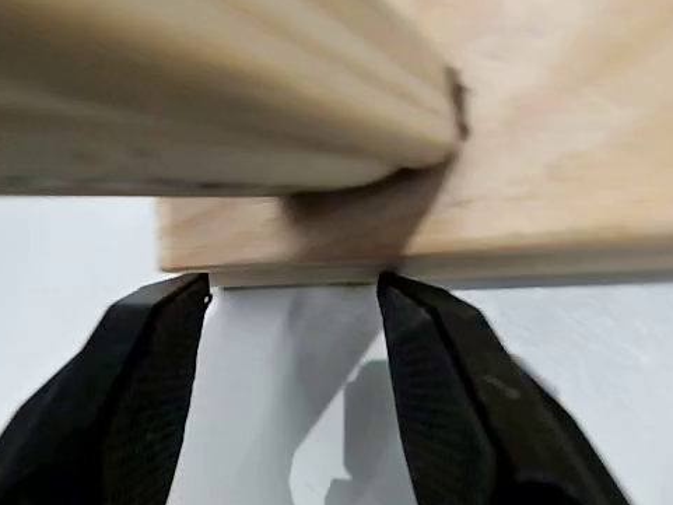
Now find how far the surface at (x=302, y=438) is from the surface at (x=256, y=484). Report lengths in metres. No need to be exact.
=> Approx. 0.02 metres.
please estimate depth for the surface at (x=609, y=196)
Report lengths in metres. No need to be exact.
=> Approx. 0.07 metres.
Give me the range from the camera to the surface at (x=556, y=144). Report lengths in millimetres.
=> Approx. 73 millimetres.
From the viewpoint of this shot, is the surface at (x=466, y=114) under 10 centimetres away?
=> Yes.
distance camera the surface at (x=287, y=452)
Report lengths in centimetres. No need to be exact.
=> Approx. 11 centimetres.
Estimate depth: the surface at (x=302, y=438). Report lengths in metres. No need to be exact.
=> Approx. 0.11 metres.
